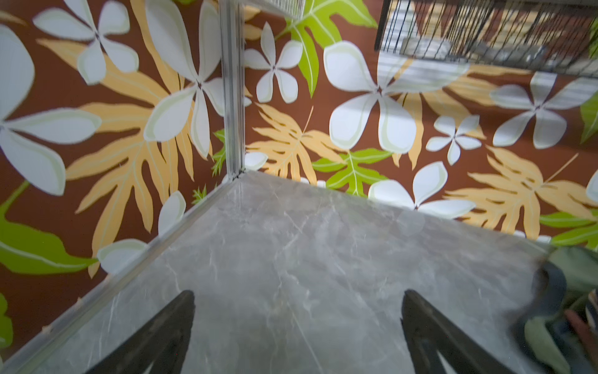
**Question:** Depth check: is pixel (110, 316) in front of pixel (531, 283) from the camera's point of view?
**Answer:** yes

**Question:** I need to know which is nearer the camera, pixel (536, 76) or pixel (503, 346).
**Answer:** pixel (503, 346)

**Question:** Need depth of pixel (93, 19) from the camera.
**Answer:** approx. 22.7 cm

**Question:** Say how far pixel (531, 283) is from pixel (93, 19).
**Answer:** approx. 68.7 cm

**Question:** Estimate how far from the lens pixel (240, 334) is.
**Answer:** approx. 23.1 cm

**Question:** I'd like the distance from the camera to pixel (486, 328).
**Answer:** approx. 26.9 cm

**Question:** Tell me how far it is between pixel (110, 316) and pixel (240, 334).
**Answer:** approx. 14.5 cm

